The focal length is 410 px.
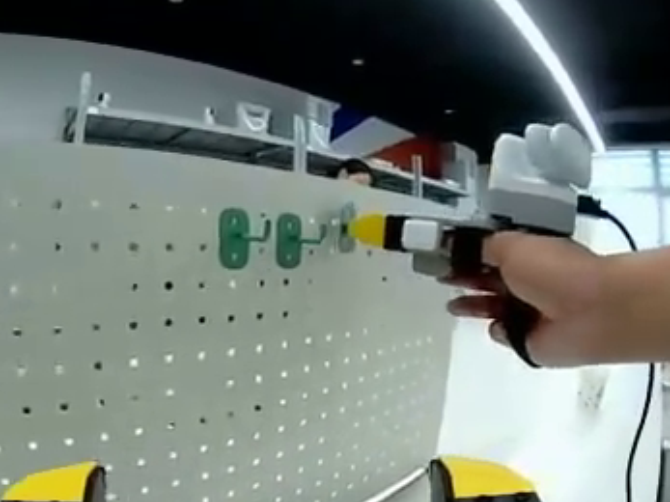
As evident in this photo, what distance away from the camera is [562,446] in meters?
0.564

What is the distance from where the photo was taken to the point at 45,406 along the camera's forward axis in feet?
0.632

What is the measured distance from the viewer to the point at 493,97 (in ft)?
13.069

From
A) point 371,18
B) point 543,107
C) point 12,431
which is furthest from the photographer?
point 543,107

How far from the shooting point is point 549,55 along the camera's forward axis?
2660 mm

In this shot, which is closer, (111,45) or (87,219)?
(87,219)

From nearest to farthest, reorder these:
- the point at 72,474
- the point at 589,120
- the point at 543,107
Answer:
the point at 72,474
the point at 589,120
the point at 543,107

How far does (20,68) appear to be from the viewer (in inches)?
74.80

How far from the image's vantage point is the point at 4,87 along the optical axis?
1836mm

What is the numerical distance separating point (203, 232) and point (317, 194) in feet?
0.372

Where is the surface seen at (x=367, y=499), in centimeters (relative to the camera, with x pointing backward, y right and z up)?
(-43.0, 5.1, -29.7)

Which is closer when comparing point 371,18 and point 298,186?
point 298,186

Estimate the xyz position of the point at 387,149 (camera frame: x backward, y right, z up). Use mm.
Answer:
(-4689, 632, 1183)

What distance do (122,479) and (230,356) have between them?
126 millimetres

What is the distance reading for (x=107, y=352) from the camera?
0.225 metres

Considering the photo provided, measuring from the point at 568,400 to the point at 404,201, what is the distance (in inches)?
27.03

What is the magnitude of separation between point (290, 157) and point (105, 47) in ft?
5.456

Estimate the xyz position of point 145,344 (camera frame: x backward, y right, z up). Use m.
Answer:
(-0.244, -0.124, -0.062)

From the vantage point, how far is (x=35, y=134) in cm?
201.8

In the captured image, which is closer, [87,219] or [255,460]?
[87,219]

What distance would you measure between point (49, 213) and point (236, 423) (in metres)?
0.211

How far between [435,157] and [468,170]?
0.464 meters

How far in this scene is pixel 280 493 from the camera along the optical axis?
0.332m
